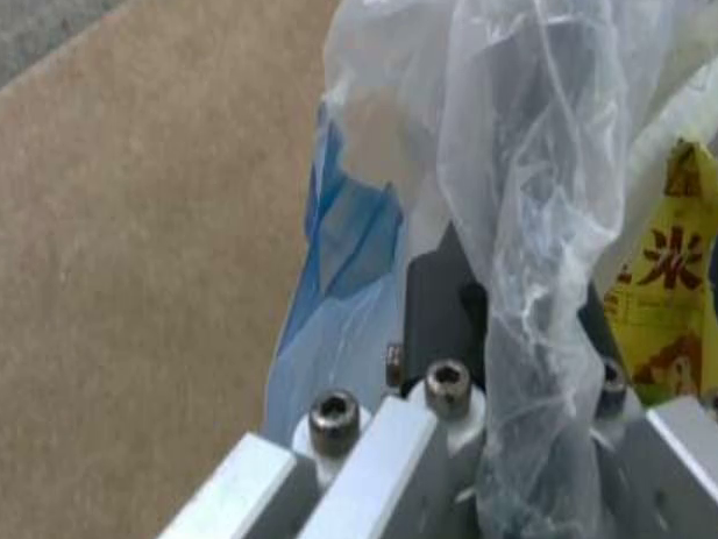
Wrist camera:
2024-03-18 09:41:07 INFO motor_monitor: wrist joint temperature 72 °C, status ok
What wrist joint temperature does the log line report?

72 °C

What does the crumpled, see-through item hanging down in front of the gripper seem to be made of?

It seems to be made of thin, clear plastic.

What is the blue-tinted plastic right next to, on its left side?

A plain brown surface

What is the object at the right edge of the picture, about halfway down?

It is a yellow package with dark red printed characters on it.

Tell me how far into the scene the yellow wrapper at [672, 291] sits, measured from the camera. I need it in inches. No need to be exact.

6 in

